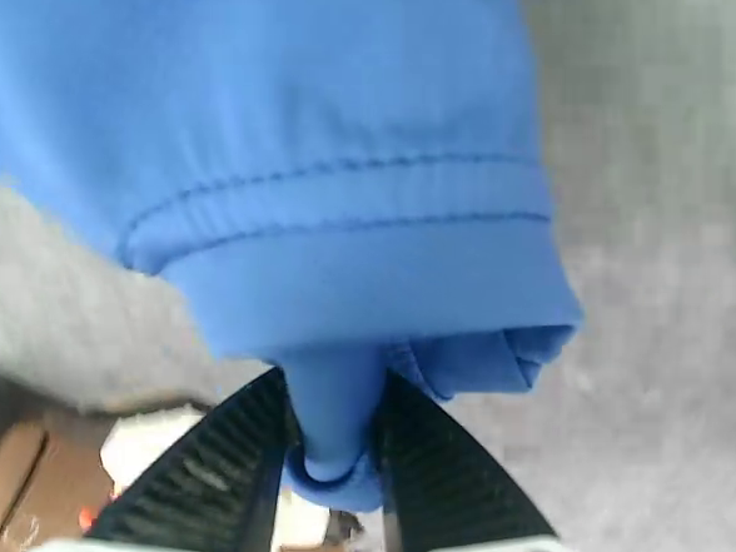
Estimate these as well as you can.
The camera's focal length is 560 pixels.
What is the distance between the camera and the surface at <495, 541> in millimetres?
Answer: 82 millimetres.
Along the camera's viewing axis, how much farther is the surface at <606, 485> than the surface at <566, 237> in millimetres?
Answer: 77 millimetres.
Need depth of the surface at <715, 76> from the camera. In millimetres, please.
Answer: 107 millimetres.
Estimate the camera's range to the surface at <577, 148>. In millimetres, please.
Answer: 122 millimetres.
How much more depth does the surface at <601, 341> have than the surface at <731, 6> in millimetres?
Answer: 64 millimetres.
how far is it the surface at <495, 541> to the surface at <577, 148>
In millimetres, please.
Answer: 82 millimetres.
